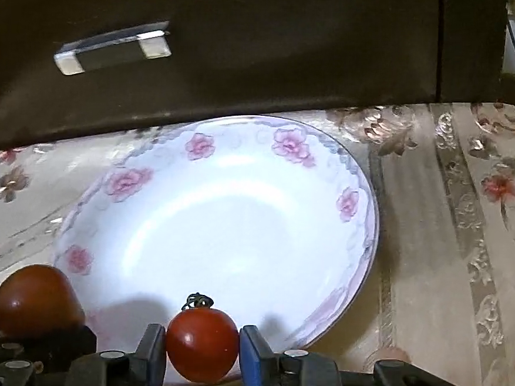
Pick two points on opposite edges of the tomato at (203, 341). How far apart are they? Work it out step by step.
Physical span ~ 2.5 cm
Endpoints: (180, 374), (224, 312)
Span in the image = sqrt((224 - 180)**2 + (374 - 312)**2) = 76 px
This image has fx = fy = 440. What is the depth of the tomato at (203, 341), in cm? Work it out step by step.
Depth = focal length * physical span / span in the image = 440 * 2.5 / 76 = 14.5 cm
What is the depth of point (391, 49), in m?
0.249
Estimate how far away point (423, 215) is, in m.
0.224
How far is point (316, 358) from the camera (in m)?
0.092
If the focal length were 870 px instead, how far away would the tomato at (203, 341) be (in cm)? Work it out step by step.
Depth = focal length * physical span / span in the image = 870 * 2.5 / 76 = 28.6 cm
